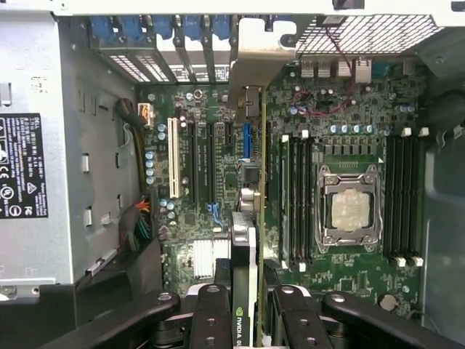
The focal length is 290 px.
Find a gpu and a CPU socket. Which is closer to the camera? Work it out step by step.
Gpu: pixel (244, 247), depth ≈ 12.8 cm
CPU socket: pixel (351, 207), depth ≈ 32.4 cm
Depths: 12.8 < 32.4
Closer: gpu
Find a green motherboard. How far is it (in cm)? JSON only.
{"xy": [349, 109], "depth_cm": 32.2}
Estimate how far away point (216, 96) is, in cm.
31.7
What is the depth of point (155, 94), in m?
0.315
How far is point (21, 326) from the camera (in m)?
0.180
